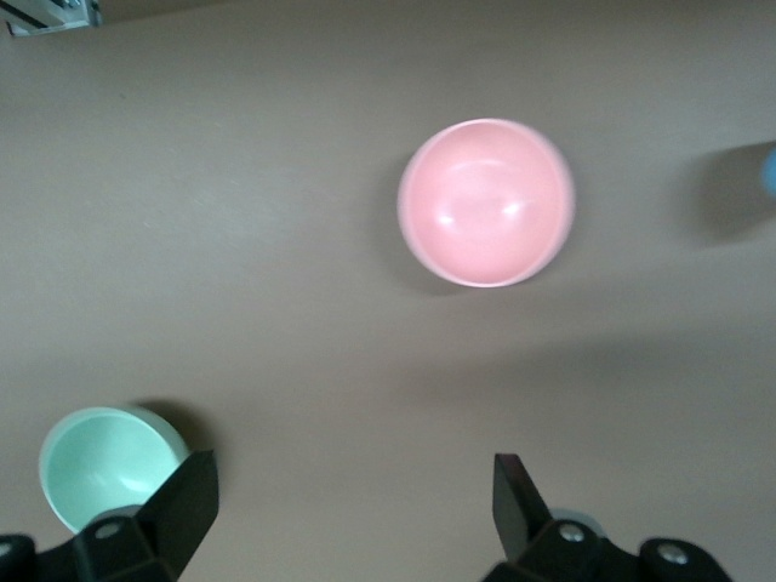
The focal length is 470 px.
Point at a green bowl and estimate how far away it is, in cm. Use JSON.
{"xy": [106, 457], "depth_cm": 46.4}
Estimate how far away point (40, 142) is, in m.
0.45
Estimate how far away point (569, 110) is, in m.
0.42
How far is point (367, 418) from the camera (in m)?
0.47
